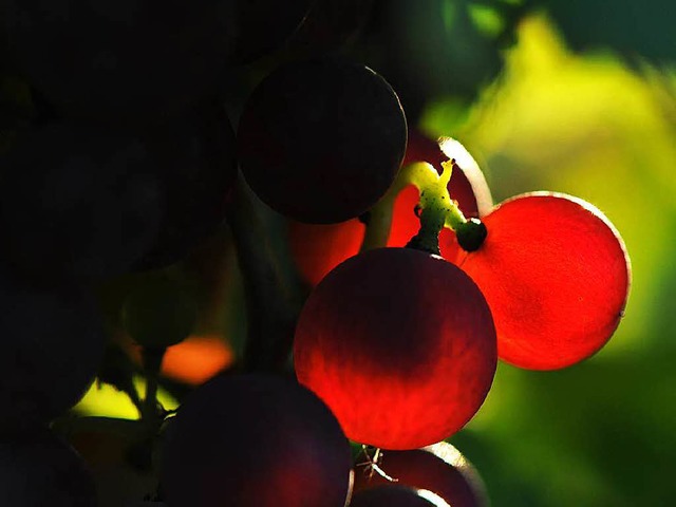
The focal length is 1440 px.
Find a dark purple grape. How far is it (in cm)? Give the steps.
Pixel: (322, 139)
Edge pixels: (246, 180), (396, 99)
Size in pixels = √((396 − 246)² + (180 − 99)²) = 170 px
Actual size ≈ 1.5 cm
Depth = focal length × actual size / size in pixels = 1440 × 1.5 / 170 = 12.7 cm
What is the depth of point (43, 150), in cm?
11.8
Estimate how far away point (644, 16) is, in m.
0.189
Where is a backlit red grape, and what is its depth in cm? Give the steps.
Pixel: (550, 279)
Edge pixels: (529, 194), (569, 363)
Size in pixels = √((569 − 529)² + (363 − 194)²) = 174 px
Actual size ≈ 1.7 cm
Depth = focal length × actual size / size in pixels = 1440 × 1.7 / 174 = 14.1 cm
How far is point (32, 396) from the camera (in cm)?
12.3
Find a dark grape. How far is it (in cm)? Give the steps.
Pixel: (397, 348)
Edge pixels: (325, 278), (469, 417)
Size in pixels = √((469 − 325)² + (417 − 278)²) = 200 px
Actual size ≈ 1.8 cm
Depth = focal length × actual size / size in pixels = 1440 × 1.8 / 200 = 13.0 cm
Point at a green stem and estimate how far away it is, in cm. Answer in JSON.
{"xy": [434, 205], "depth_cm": 13.9}
